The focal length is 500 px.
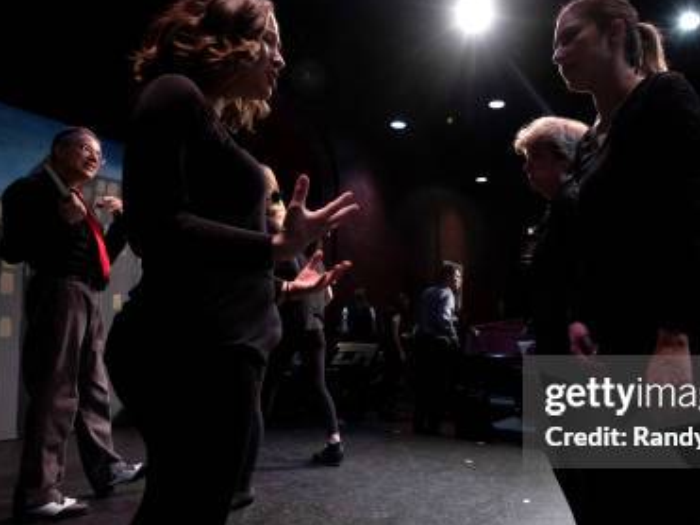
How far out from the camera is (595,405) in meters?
1.05

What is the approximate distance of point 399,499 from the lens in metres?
2.60

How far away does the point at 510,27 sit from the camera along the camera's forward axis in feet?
18.5

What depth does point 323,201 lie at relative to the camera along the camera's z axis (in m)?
7.32

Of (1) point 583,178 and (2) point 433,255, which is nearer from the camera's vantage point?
(1) point 583,178

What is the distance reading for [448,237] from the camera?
1085 centimetres

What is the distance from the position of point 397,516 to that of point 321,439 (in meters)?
2.04

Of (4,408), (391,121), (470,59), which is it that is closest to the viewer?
(4,408)

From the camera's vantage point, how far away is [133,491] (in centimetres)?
283

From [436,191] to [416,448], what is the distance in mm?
7696

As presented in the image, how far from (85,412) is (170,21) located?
225cm

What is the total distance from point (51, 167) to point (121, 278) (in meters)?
2.92

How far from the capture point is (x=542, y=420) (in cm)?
174

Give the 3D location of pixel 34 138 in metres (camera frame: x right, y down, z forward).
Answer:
(-2.70, -1.07, 4.89)

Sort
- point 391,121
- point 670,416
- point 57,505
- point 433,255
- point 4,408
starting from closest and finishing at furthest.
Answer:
point 670,416
point 57,505
point 4,408
point 391,121
point 433,255

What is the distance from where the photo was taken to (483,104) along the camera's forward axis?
8.09m

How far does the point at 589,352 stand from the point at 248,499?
1.96 metres

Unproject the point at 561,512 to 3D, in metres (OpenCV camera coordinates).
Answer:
(1.06, 1.25, 2.31)

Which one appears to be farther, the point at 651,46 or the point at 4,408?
the point at 4,408

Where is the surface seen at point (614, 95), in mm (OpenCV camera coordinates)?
(655, -410, 1162)

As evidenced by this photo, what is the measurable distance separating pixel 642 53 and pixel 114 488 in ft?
10.2

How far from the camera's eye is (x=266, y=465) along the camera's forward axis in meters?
3.41
